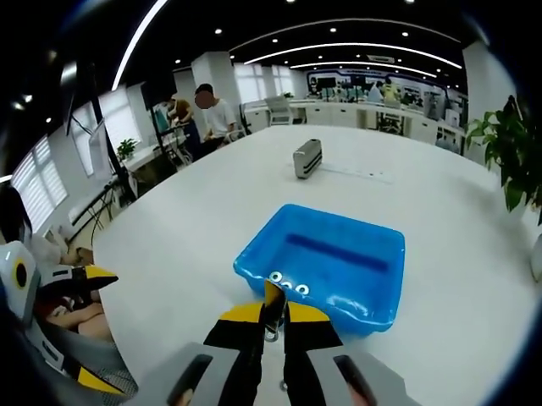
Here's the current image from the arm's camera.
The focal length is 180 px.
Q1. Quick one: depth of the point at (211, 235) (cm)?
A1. I'd say 30.4 centimetres.

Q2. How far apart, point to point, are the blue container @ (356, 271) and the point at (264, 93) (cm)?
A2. Around 562.5 centimetres.

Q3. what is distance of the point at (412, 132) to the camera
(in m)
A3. That's 1.565 metres.

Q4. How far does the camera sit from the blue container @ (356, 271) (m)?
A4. 0.204 metres from the camera.

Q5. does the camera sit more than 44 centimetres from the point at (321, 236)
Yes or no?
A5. no

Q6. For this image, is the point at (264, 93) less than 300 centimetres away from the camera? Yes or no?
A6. no

